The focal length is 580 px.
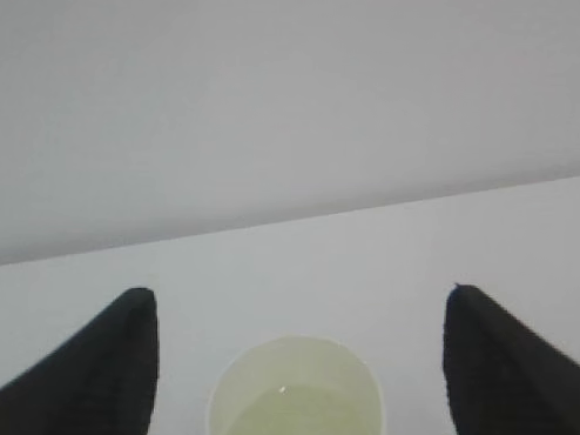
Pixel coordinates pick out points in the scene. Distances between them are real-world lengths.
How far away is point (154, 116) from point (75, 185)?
3.30 inches

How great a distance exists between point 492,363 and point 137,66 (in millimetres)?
362

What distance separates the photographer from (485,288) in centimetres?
41.2

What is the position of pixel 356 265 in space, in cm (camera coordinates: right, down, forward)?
(5.1, 3.6, 44.3)

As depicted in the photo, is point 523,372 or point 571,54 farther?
point 571,54

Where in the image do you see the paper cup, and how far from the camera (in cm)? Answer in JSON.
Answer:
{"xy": [294, 410], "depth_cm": 32.2}

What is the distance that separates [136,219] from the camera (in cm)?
48.4

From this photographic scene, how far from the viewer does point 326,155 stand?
0.49 meters

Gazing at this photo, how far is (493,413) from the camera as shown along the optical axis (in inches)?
3.82

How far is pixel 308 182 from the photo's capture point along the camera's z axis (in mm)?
504

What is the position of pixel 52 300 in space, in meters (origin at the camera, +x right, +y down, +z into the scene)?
(-0.171, 0.059, 0.423)

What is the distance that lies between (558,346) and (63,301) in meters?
0.33

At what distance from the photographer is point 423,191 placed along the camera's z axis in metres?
0.54

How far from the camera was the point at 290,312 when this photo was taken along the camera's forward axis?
39.9 cm

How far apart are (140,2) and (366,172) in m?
0.24

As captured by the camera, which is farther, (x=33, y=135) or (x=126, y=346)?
(x=33, y=135)

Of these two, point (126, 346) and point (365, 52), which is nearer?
point (126, 346)

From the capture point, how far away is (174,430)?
320 mm
